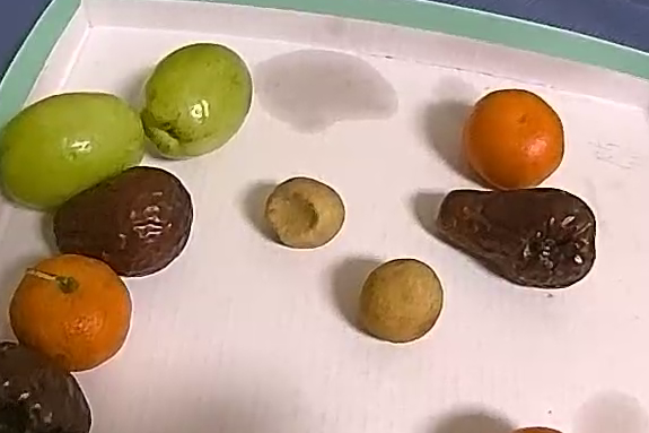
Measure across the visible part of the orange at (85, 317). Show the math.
True span ~ 3.5 cm
Edges: (23, 278), (124, 342)
Span in the image = sqrt((124 - 23)**2 + (342 - 278)**2) = 120 px
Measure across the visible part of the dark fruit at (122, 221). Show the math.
True span ~ 3.3 cm
Edges: (101, 182), (151, 273)
Span in the image = sqrt((151 - 101)**2 + (273 - 182)**2) = 104 px
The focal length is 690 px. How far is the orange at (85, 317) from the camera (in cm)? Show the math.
Depth = focal length * true span / span in the image = 690 * 3.5 / 120 = 20.1 cm
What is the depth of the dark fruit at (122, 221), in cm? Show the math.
Depth = focal length * true span / span in the image = 690 * 3.3 / 104 = 21.9 cm
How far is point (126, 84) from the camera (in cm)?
27.1
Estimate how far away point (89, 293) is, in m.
0.194
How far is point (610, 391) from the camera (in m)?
0.219
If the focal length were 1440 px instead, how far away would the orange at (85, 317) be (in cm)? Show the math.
Depth = focal length * true span / span in the image = 1440 * 3.5 / 120 = 42.0 cm
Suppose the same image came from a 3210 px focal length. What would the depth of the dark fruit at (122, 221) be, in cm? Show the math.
Depth = focal length * true span / span in the image = 3210 * 3.3 / 104 = 101.9 cm
